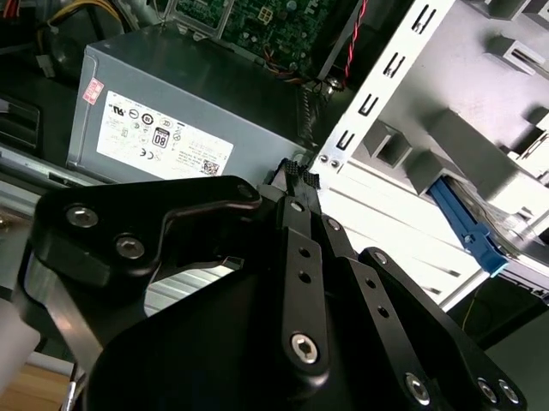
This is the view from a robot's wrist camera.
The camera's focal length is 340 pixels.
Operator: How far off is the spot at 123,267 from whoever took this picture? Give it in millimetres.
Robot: Around 67 mm.
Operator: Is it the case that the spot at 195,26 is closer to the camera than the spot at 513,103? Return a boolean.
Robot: True
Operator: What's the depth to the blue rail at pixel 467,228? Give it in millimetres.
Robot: Maybe 281 mm.
